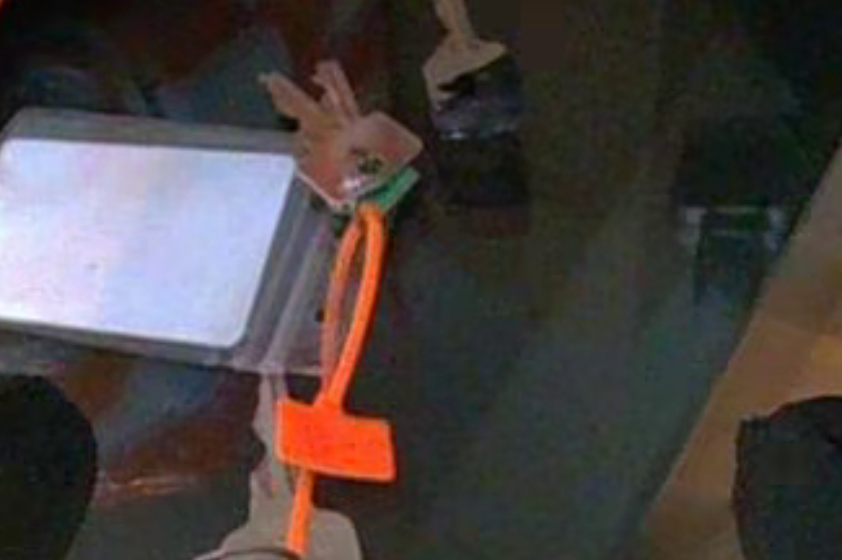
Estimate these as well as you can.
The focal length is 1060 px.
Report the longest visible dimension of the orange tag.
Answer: About 2.3 cm.
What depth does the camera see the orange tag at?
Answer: About 21.0 cm.
